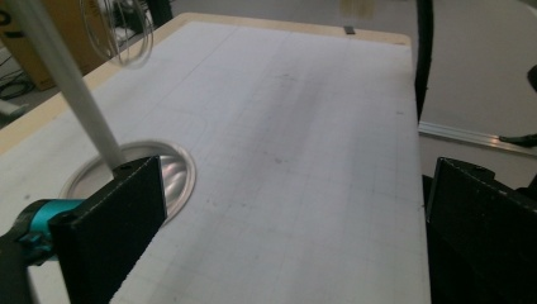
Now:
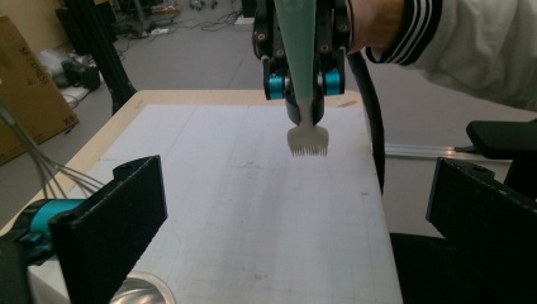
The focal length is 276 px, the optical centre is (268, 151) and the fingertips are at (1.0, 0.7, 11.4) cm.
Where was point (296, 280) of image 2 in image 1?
[317, 168]
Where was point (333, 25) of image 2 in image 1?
out of view
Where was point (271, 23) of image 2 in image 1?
out of view
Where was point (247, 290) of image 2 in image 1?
[266, 169]
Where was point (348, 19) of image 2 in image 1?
out of view
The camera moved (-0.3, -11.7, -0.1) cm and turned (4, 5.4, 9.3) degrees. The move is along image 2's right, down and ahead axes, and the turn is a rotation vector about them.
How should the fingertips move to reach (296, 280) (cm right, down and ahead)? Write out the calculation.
In image 1: (317, 168)
Lens distortion: small
Corrected for the turn = (317, 168) rotated by (-4, -5.4, -9.3) degrees = (294, 181)
Parallax in y = 181 - 280 = -99 px
Pixels from centre = 181 - 151 = 30 px
Depth = (focal length * move down - pixels from centre * move ahead) / parallax = (276 * (-11.7) - 30 * (-0.1)) / (-99) = (-3229.2 - (-3)) / (-99) = -3226.2 / (-99) = 32.6 cm
Right of the camera = (x - centre x) * depth / focal length = (296 - 268) * 32.6 / 276 = 3.3 cm
Down from the camera = (y - centre y) * depth / focal length = (280 - 151) * 32.6 / 276 = 15.2 cm
From the fingertips = (right, down, depth) - fingertips = (3.3, 15.2, 32.6) - (1.0, 0.7, 11.4) = (2.3, 14.5, 21.2) cm
Between the fingers? no
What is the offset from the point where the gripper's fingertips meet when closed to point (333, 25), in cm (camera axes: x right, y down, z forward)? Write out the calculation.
In image 1: out of view, so can't triangulate
Depth ~ 20.4 cm
Right of the camera = (x - centre x) * depth / focal length = (333 - 268) * 20.4 / 276 = 4.8 cm
Down from the camera = (y - centre y) * depth / focal length = (25 - 151) * 20.4 / 276 = -9.3 cm
From the fingertips = (right, down, depth) - fingertips = (4.8, -9.3, 20.4) - (1.0, 0.7, 11.4) = (3.8, -10.0, 9.0) cm
Between the fingers? no
